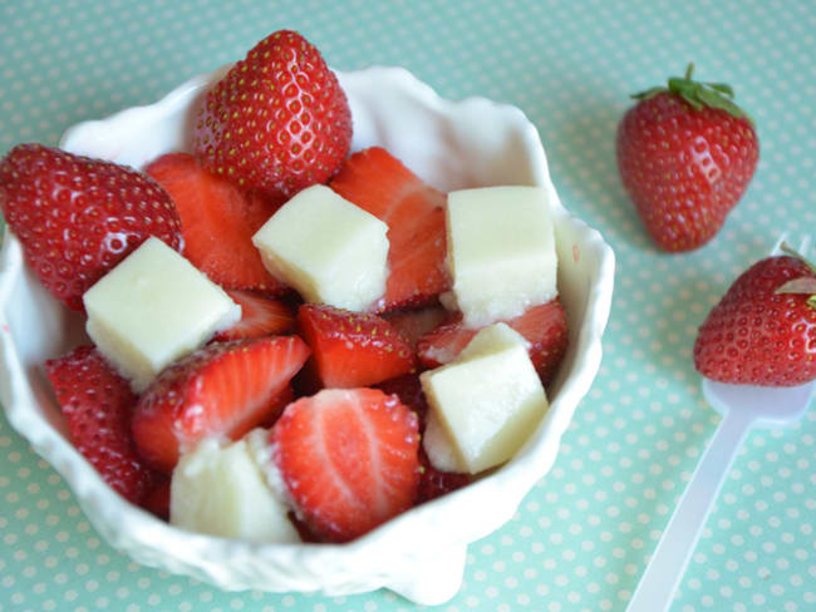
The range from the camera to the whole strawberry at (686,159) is 335 mm.
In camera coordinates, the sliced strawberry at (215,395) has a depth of 260 mm.
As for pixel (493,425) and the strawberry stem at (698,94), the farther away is the strawberry stem at (698,94).
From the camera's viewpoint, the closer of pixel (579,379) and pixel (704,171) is pixel (579,379).
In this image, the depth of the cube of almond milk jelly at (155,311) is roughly 268 mm.
